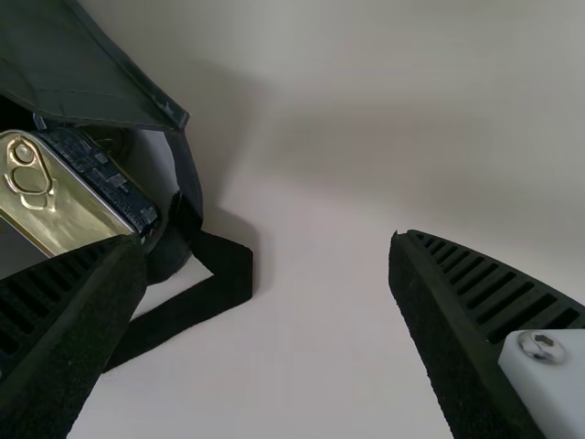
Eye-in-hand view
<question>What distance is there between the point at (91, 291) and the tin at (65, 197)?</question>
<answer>That's roughly 156 millimeters.</answer>
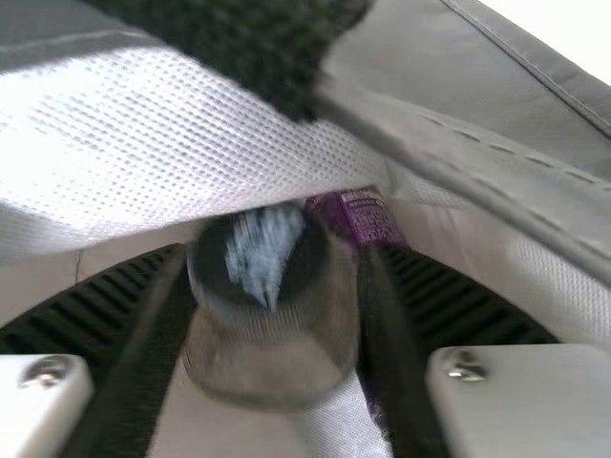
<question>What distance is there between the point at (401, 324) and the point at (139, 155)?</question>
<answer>That's roughly 61 millimeters.</answer>
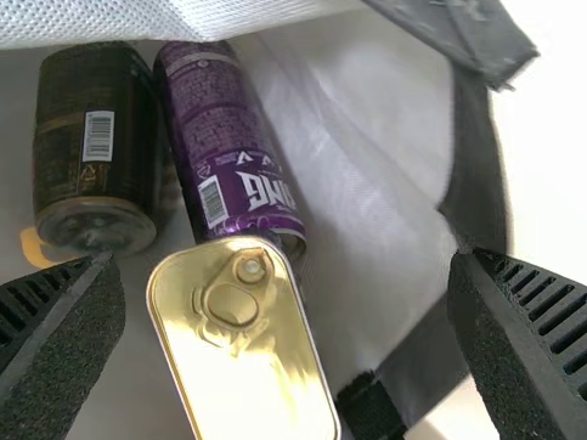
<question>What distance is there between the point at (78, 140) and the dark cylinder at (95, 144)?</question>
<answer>That's roughly 9 millimeters.</answer>
